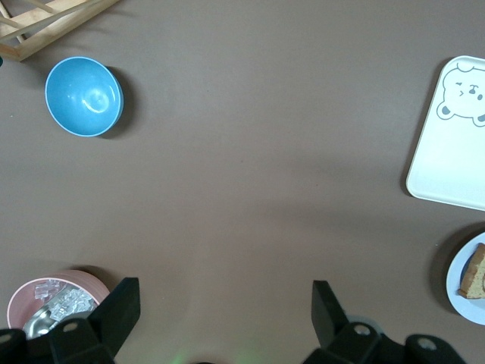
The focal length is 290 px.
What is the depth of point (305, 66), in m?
0.539
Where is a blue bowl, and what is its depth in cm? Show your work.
Pixel: (83, 95)
Edge pixels: (55, 121), (110, 72)
Span in pixels = sqrt((110 - 55)^2 + (121 - 72)^2) = 74 px
Real span: about 13.5 cm
Depth = focal length * real span / span in pixels = 290 * 13.5 / 74 = 52.9 cm
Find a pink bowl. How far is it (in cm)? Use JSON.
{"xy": [25, 305], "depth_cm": 59.6}
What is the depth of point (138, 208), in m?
0.606
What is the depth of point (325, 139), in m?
0.566
